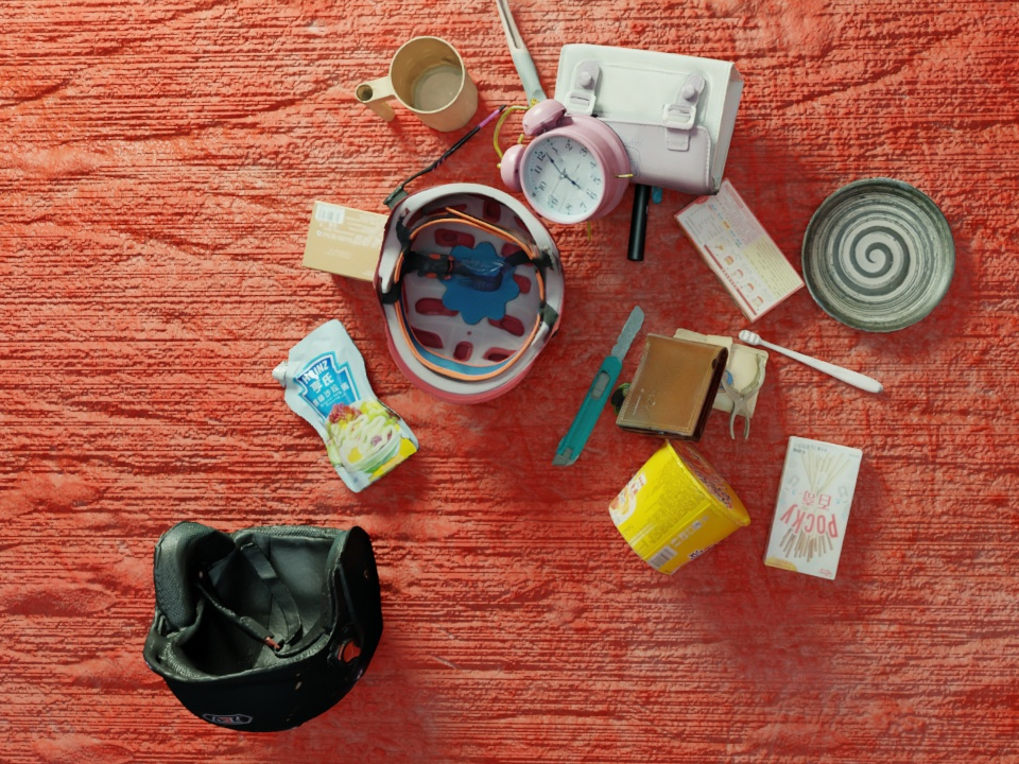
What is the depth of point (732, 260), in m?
1.13
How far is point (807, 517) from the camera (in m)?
1.13
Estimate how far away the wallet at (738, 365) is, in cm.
115.0
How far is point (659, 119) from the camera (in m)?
1.04
